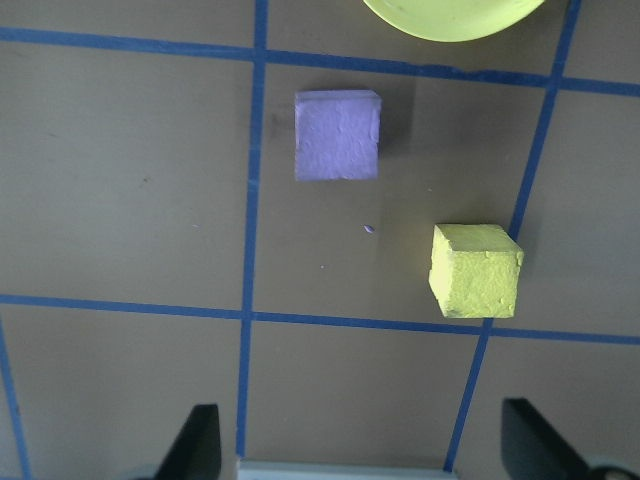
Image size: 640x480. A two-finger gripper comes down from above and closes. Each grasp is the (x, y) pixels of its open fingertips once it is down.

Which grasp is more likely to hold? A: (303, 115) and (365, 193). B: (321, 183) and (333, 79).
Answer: B

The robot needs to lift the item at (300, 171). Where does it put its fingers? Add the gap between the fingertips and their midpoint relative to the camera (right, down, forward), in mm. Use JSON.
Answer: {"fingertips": [[283, 132], [387, 133]], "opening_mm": 82, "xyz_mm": [9, -83, 363]}

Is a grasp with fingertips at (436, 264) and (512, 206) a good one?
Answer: No

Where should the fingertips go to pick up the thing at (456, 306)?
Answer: [[431, 301], [509, 231]]

